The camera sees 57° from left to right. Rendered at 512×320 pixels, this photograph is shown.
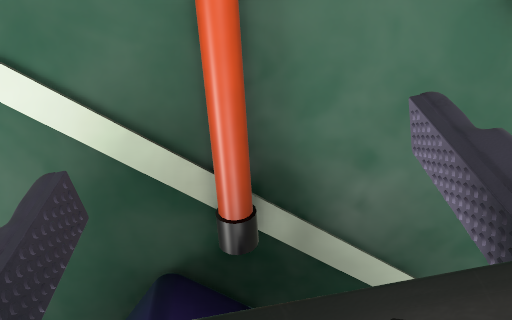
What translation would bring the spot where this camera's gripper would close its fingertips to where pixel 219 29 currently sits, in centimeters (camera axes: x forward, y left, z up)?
(5.9, 1.1, 5.9)

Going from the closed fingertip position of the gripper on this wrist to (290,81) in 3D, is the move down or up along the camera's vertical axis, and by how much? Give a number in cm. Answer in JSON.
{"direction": "up", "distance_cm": 4.1}

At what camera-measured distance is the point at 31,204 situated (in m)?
0.135

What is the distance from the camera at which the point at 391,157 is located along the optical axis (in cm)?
27.1

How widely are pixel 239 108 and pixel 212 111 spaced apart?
0.014 meters

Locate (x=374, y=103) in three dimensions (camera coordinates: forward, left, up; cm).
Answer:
(25.4, -6.4, 3.1)

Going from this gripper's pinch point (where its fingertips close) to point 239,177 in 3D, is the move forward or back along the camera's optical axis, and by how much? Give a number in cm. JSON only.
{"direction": "forward", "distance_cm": 9.7}

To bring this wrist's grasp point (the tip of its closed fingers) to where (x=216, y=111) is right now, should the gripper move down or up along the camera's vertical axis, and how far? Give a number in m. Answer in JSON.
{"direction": "up", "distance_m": 0.024}

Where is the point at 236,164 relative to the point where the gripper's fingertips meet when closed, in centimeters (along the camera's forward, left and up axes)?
(9.3, 0.5, -0.2)

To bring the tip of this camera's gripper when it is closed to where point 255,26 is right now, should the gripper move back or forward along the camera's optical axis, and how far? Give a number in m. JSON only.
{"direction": "forward", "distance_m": 0.079}

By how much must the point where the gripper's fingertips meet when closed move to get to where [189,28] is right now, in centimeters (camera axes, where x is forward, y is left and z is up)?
(7.9, 2.7, 6.5)

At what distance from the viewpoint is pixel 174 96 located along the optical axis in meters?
0.248

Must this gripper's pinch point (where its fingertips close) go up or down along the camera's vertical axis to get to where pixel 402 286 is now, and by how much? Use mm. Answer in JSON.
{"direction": "down", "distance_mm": 17}

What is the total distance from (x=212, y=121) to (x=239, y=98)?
0.018 metres

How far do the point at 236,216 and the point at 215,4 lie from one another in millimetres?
114

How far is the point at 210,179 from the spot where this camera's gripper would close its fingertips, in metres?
0.120

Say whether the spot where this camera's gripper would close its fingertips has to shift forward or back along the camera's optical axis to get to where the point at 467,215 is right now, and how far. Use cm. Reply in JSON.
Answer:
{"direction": "back", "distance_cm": 4.0}

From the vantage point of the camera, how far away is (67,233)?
14.3cm

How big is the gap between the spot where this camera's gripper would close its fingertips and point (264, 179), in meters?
0.124

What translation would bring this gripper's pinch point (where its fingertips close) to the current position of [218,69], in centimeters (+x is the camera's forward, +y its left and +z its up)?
(6.8, 1.2, 4.3)
